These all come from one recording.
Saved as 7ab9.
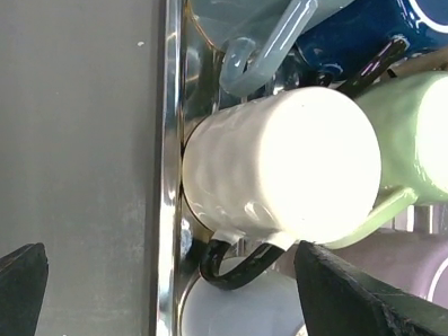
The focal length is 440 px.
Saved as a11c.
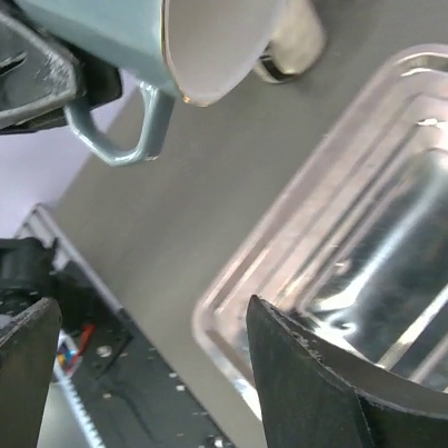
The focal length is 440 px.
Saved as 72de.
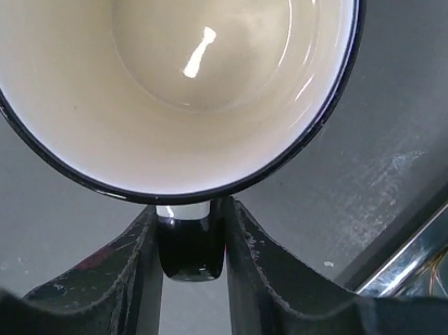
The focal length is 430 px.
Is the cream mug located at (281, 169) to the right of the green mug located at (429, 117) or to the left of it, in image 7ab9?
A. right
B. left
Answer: B.
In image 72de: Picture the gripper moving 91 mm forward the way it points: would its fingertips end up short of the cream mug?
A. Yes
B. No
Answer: B.
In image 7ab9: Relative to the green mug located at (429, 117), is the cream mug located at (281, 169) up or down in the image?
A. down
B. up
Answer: A.
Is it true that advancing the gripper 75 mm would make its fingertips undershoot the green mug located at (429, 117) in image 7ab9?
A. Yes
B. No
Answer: A.
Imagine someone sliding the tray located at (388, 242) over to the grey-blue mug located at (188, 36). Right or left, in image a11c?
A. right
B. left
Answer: B.
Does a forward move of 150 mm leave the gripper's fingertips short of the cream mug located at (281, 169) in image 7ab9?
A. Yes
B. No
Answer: B.
